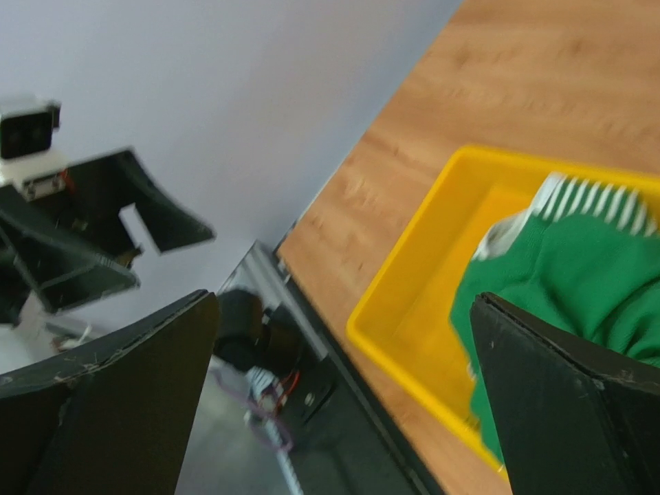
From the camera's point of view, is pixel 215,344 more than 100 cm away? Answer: No.
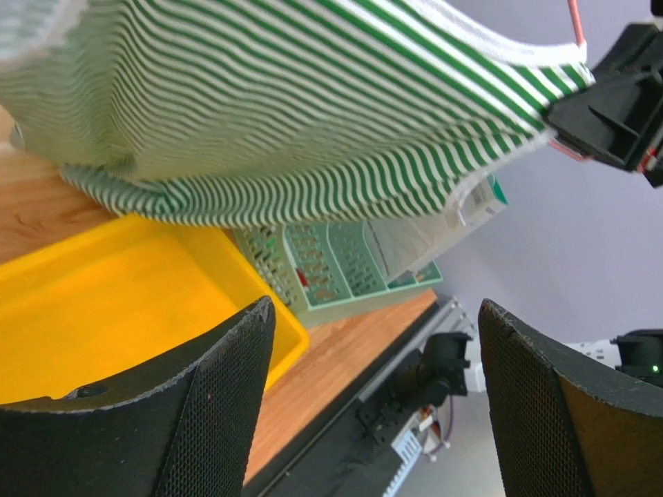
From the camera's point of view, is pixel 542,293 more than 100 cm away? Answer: No.
